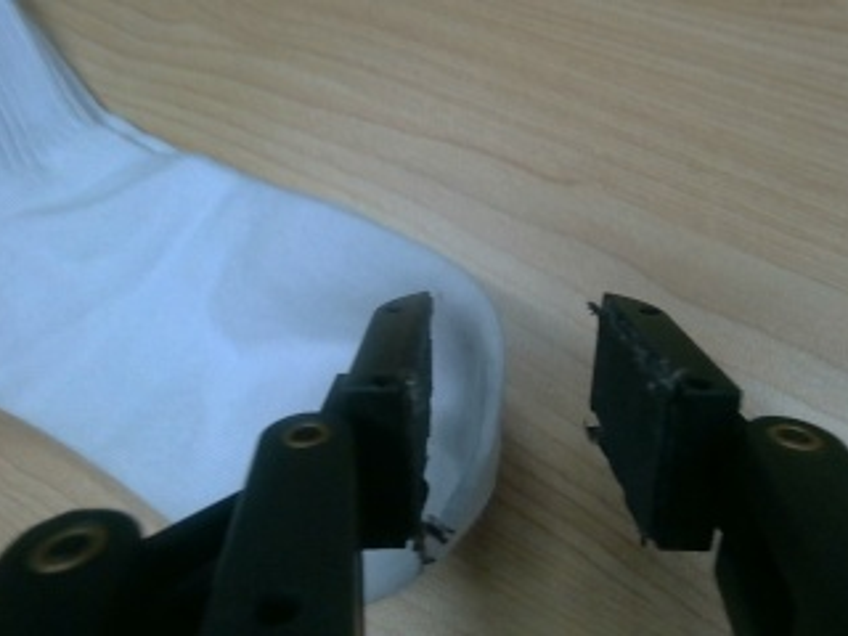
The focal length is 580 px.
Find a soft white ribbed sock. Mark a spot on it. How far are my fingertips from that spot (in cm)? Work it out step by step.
Where the fingertips would meet: at (502, 361), depth ≈ 11.2 cm
Soft white ribbed sock: at (141, 295), depth ≈ 16.2 cm
Ahead = object depth − fingertip depth = 16.2 − 11.2 = 5.0 cm
Right of the fingertips ≈ -9.8 cm
Down from the fingertips ≈ -1.5 cm
Straight-line distance = √(ahead² + right² + down²) = √(5.0² + (-9.8)² + (-1.5)²) = 11.1 cm
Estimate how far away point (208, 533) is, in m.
0.066
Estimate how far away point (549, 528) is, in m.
0.129
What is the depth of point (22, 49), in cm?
20.7
